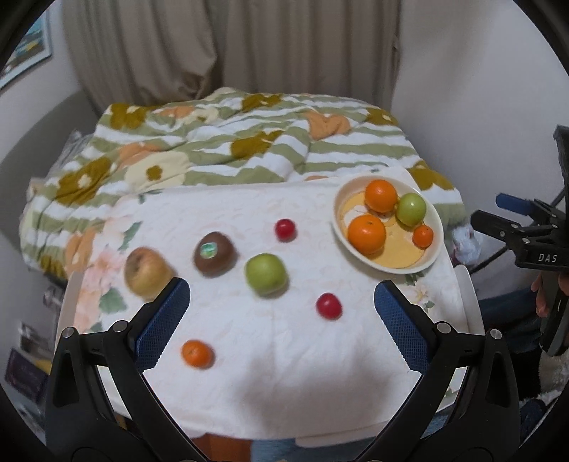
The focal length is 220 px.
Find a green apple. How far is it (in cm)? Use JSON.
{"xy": [266, 274], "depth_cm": 24.8}
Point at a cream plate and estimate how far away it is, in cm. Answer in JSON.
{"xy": [436, 245], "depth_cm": 28.1}
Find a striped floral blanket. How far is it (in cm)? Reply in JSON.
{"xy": [249, 149], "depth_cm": 74.7}
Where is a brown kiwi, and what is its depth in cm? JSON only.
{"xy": [214, 253], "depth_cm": 27.3}
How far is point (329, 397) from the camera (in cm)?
18.7
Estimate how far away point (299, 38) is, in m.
0.971
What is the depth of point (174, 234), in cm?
33.8
